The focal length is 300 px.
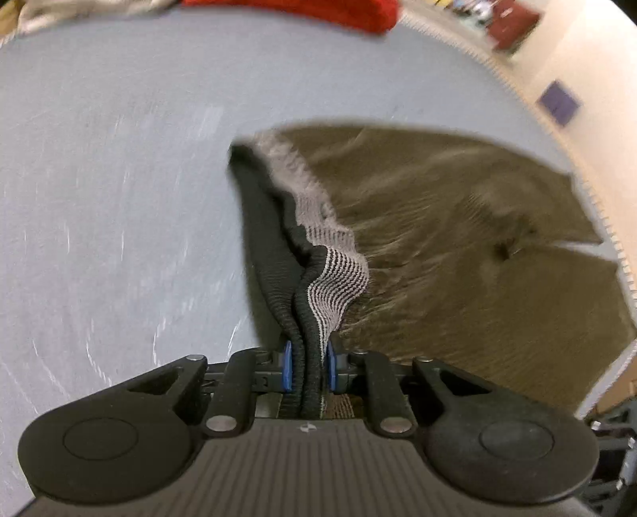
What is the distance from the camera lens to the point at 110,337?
17.2cm

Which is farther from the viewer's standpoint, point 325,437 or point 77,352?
point 77,352

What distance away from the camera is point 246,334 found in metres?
0.204

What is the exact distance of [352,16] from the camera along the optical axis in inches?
22.03

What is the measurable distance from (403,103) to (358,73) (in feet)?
0.350

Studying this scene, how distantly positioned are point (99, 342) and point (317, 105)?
38.2 cm

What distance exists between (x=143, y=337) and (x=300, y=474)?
17.6cm

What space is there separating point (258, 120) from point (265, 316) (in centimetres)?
23.9

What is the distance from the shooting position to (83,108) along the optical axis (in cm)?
26.1

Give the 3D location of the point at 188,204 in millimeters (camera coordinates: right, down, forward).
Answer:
(-108, -54, 241)

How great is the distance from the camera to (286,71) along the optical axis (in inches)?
16.01

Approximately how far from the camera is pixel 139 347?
0.578ft

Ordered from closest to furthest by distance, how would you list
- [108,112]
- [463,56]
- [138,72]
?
[108,112], [138,72], [463,56]

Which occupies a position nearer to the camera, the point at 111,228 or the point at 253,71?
the point at 111,228

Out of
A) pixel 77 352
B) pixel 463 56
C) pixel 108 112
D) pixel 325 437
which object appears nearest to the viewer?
pixel 325 437

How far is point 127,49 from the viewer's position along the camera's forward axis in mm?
350

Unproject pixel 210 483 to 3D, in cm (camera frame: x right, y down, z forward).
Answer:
(-1.9, 4.2, 4.3)

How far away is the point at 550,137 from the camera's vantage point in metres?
0.841

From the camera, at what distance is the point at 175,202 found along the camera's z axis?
0.238 meters

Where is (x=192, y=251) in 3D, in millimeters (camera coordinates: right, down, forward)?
(-94, -12, 222)

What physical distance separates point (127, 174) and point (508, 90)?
58.54 inches

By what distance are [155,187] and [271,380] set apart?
22.2 centimetres

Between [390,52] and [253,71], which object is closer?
[253,71]
